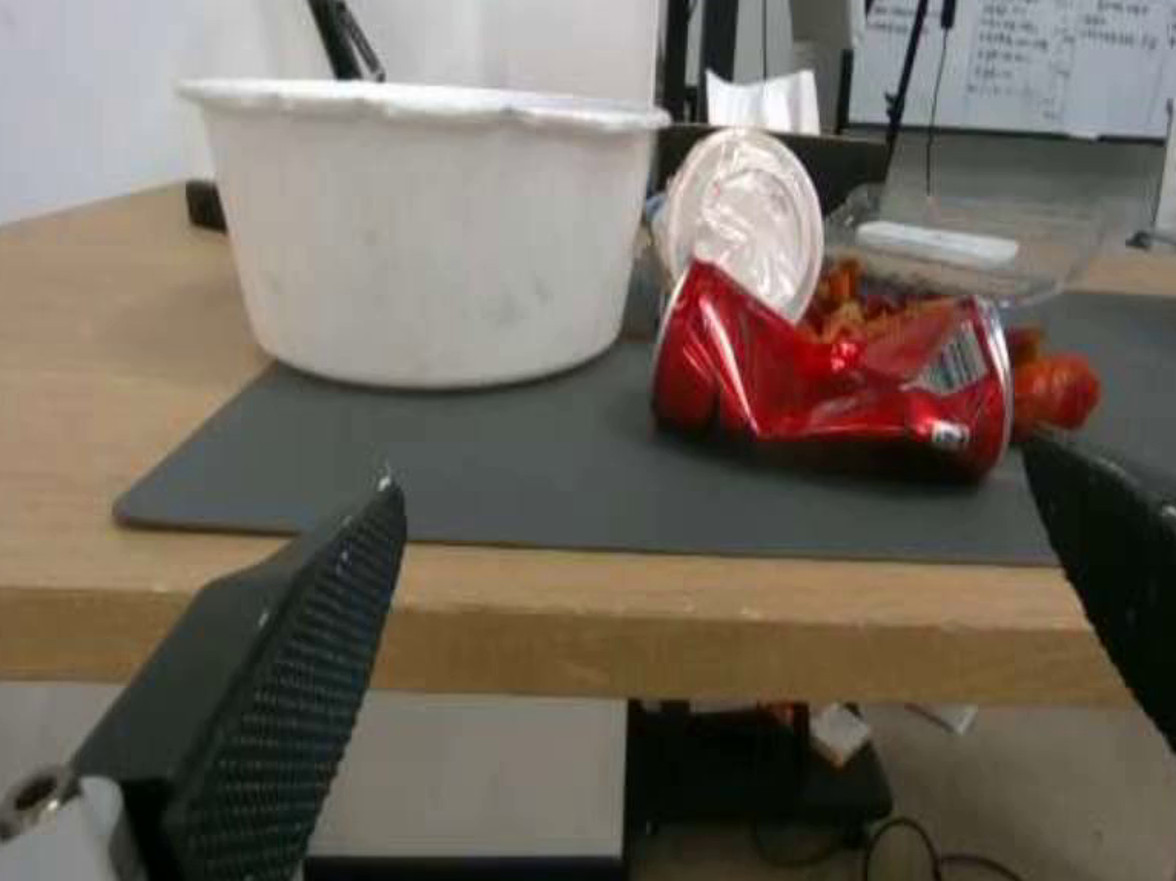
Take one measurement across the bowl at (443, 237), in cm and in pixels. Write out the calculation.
Real span ≈ 17.7 cm
Edges: (229, 225), (632, 249)
Span in the image = √((632 − 229)² + (249 − 225)²) = 404 px
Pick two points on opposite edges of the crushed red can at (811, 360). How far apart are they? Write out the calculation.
Real span ≈ 12.6 cm
Edges: (659, 336), (1011, 392)
Span in the image = √((1011 − 659)² + (392 − 336)²) = 356 px
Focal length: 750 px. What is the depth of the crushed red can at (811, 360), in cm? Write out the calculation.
Distance = focal length × real span / span in the image = 750 × 12.6 / 356 = 26.5 cm
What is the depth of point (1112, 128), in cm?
255.5
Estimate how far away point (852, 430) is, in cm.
26.3
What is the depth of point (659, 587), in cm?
21.3
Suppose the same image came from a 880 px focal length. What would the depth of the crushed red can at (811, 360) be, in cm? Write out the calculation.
Distance = focal length × real span / span in the image = 880 × 12.6 / 356 = 31.1 cm
